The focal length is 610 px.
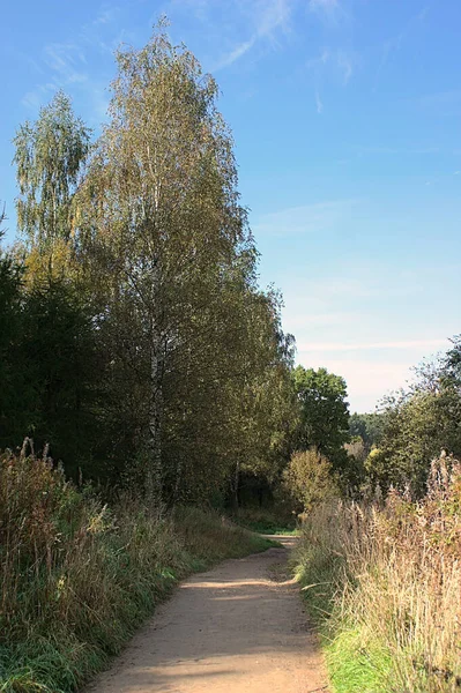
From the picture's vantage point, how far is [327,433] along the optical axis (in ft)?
165

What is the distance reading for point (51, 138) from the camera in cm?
2658

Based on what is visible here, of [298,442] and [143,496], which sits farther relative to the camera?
[298,442]

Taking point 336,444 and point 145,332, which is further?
point 336,444

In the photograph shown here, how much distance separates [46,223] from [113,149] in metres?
8.54

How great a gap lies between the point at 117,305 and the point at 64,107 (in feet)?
49.4

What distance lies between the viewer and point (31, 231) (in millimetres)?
26203

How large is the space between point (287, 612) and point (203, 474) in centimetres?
958

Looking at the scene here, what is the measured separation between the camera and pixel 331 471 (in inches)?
1718

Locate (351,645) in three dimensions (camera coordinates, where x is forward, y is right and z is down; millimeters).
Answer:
(5379, 1072, 2639)

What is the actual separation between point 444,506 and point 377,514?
1.62 meters

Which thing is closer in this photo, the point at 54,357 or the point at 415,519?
the point at 415,519

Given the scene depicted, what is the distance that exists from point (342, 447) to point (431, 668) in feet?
158

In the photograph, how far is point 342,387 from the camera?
2085 inches

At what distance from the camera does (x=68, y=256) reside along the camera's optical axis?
2038 centimetres

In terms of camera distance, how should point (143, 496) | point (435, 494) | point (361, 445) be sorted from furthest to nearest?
point (361, 445) → point (143, 496) → point (435, 494)

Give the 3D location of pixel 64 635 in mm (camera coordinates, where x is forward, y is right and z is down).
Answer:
(5508, -1506, 2619)

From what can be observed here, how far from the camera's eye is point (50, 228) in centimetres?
2558

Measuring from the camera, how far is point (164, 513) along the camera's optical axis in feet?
52.3

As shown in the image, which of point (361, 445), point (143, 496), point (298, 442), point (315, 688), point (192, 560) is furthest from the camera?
point (361, 445)

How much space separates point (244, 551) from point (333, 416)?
31400 millimetres

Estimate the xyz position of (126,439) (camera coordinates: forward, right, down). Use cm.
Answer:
(1677, -286, 256)

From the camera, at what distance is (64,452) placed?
1451 cm
